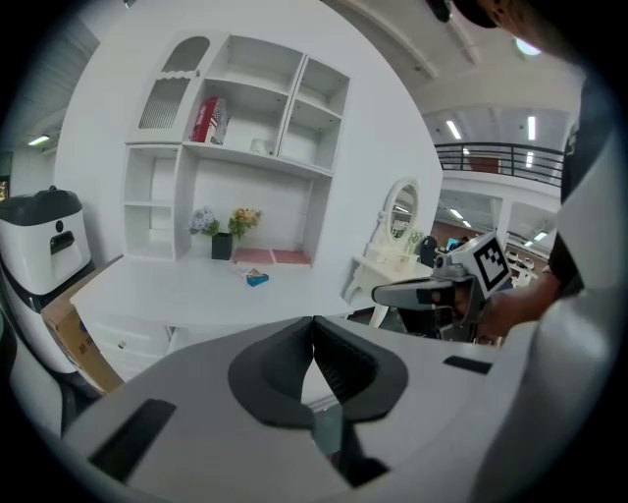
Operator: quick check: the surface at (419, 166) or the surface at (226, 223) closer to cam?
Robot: surface at (226, 223)
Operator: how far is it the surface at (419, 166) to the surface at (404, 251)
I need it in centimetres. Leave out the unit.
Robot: 98.9
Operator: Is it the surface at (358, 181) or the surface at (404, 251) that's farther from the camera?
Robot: surface at (404, 251)
